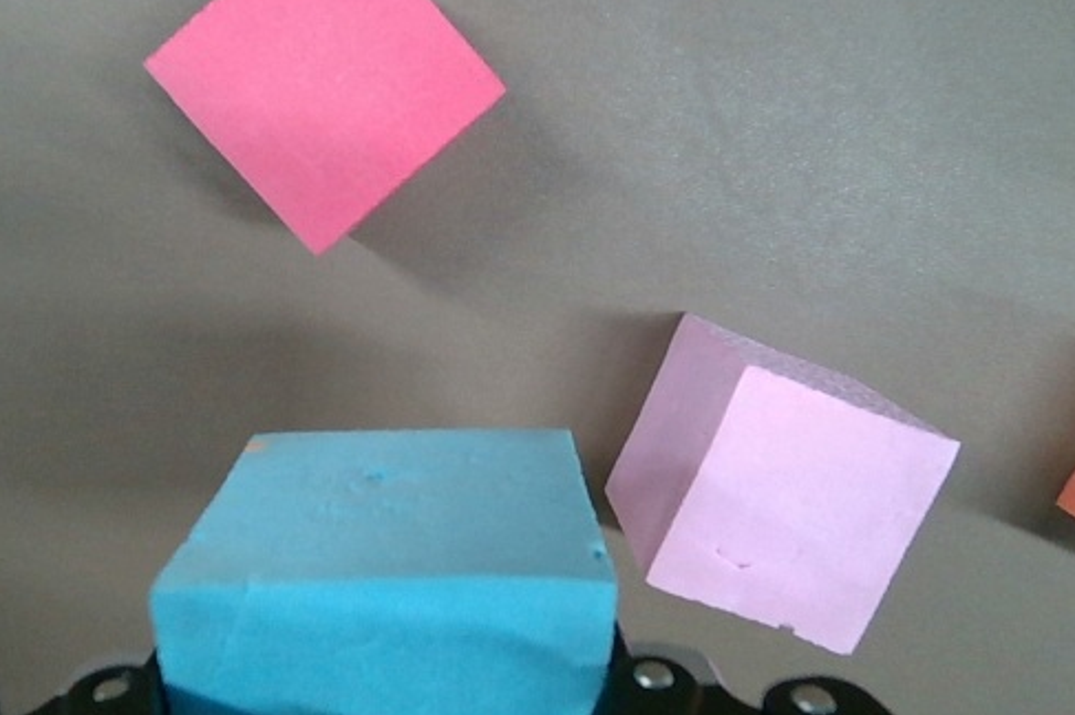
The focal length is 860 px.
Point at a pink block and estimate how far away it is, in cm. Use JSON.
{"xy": [773, 486], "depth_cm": 21.3}
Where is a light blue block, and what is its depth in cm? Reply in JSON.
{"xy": [385, 605], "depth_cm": 11.2}
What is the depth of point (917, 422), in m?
0.22
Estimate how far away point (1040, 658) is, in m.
0.29
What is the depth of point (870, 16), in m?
0.25
